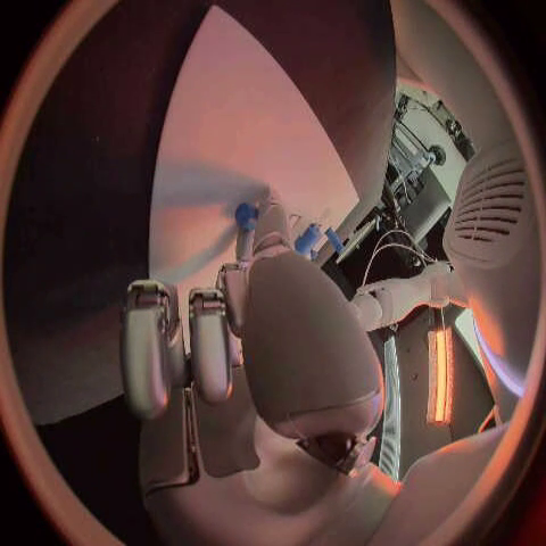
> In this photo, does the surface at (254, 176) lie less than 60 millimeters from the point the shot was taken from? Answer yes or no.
No.
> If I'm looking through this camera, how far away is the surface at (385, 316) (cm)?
The depth is 36.6 centimeters.
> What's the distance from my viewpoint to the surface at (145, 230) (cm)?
Around 7.1 centimeters.
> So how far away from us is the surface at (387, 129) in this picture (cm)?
It's about 14.8 centimeters away.
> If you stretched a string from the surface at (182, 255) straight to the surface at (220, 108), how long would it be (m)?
My estimate is 0.081 meters.
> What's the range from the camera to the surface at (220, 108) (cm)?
Somewhere near 5.2 centimeters.
